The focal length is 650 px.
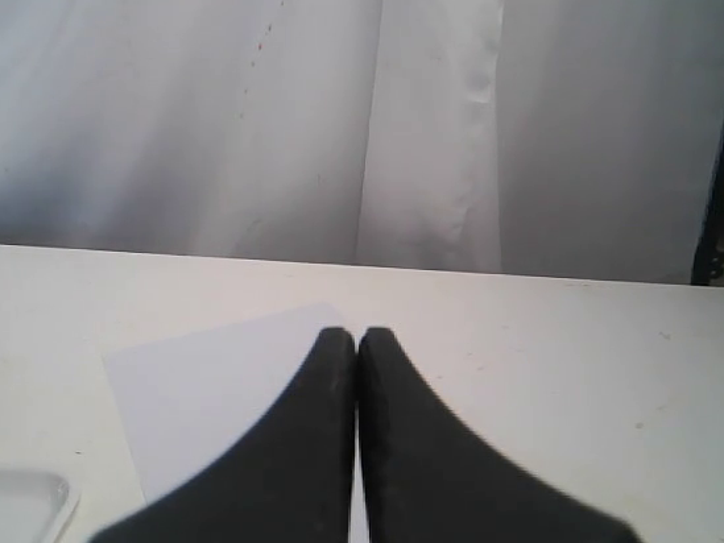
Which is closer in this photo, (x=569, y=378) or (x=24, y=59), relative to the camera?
(x=569, y=378)

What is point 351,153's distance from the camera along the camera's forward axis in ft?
2.456

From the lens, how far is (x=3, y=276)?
0.653m

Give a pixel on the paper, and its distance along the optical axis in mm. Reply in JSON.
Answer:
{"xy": [210, 390], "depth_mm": 492}

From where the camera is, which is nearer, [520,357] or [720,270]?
[520,357]

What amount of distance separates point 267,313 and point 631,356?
1.041ft

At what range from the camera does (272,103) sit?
735mm

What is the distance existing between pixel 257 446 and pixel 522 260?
0.763m

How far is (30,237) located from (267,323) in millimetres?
408

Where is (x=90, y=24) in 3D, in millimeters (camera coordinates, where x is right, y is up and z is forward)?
(-303, 276, 708)

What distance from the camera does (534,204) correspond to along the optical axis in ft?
2.571

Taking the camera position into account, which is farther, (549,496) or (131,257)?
(131,257)

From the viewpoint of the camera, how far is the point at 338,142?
0.745m

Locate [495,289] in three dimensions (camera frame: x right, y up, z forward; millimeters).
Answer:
(134, -18, 663)

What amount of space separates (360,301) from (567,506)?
567 mm

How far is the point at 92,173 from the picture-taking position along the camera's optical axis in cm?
77.3

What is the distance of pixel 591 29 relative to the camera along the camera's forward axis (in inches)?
28.04

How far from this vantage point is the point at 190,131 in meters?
0.752
